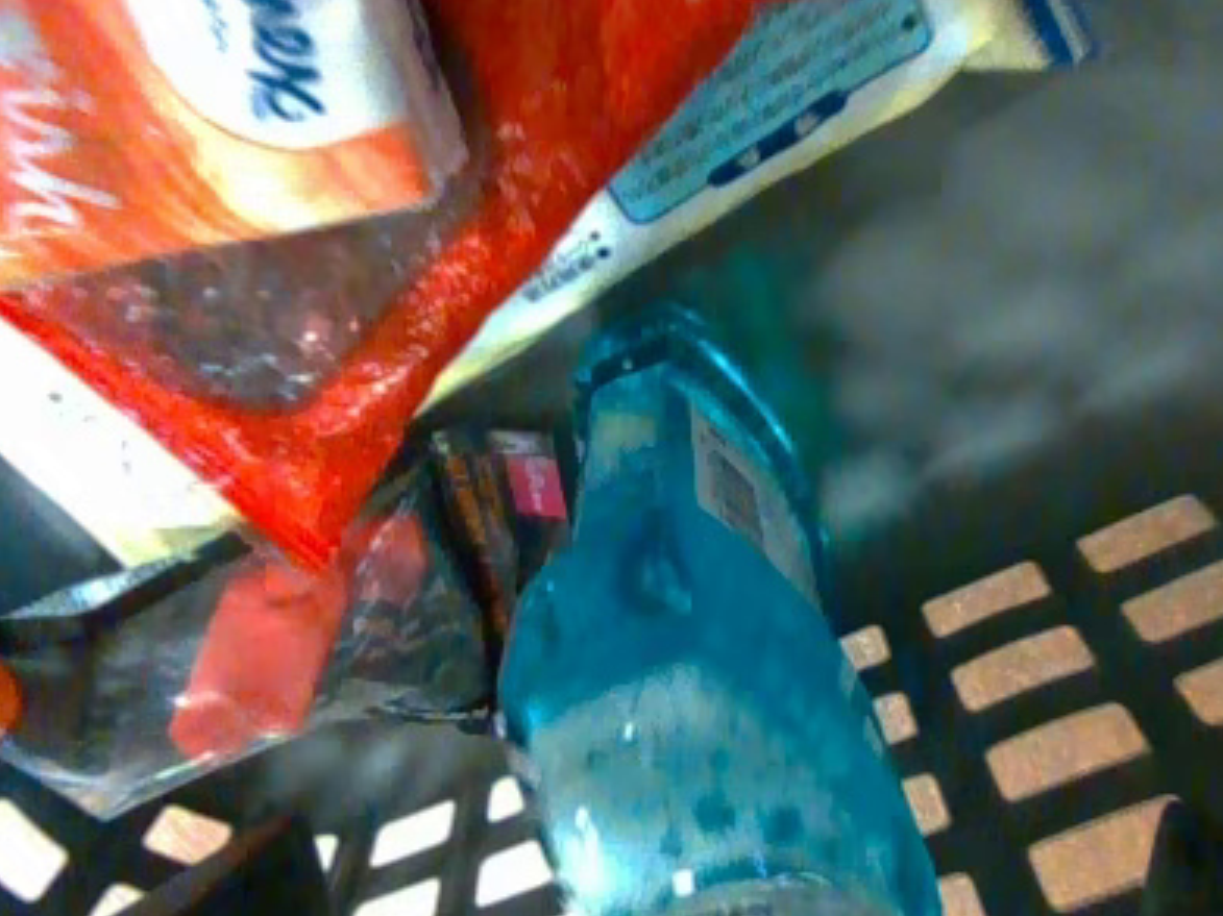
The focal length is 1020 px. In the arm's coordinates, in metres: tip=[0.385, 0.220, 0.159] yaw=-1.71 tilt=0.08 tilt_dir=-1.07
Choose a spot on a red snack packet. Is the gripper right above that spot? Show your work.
Red snack packet: at (592, 23)
Going straight down, the gripper lands at: (727, 778)
Error right in the image ≈ -0.015 m
Error up in the image ≈ 0.074 m
Image right, in the arm's axes = (cos(yaw), sin(yaw)) = (cos(-1.71), sin(-1.71)) = (-0.139, -0.990)
Image up, in the arm's axes = (-sin(yaw), cos(yaw)) = (0.990, -0.139)
Move = error right · image right + error up · image up = -0.015 · (-0.139, -0.990) + 0.074 · (0.990, -0.139) = (0.075, 0.005) m
Goal = tip + move = (0.385, 0.220) + (0.075, 0.005) = (0.460, 0.225) m
Distance to move = √(0.075² + 0.005²) = 0.075 m
Lined up (within 0.02 m)? 0.075 ≥ 0.02, so no
